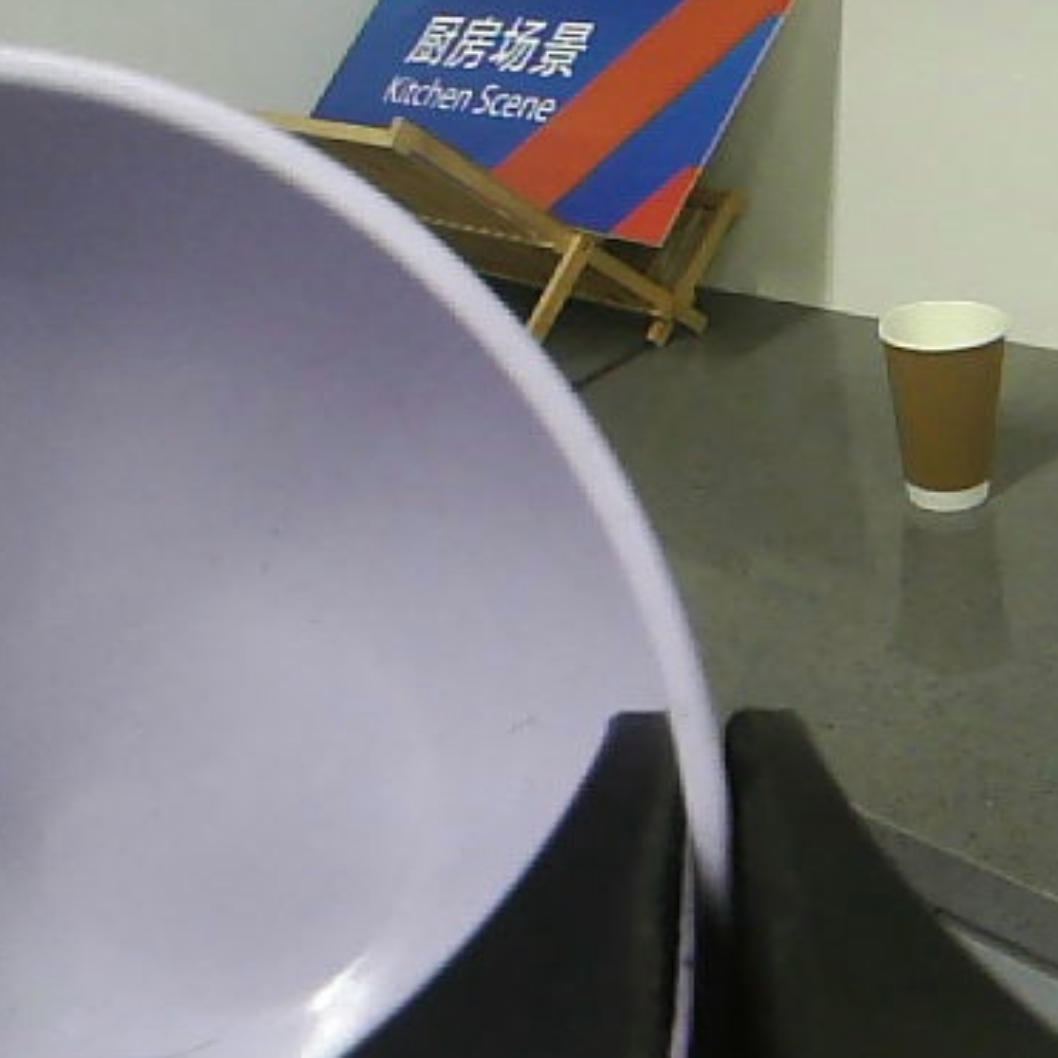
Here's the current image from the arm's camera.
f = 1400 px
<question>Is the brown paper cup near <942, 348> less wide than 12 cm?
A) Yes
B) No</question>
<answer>A</answer>
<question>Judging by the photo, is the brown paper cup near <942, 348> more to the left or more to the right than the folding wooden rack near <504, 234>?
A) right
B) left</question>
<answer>A</answer>
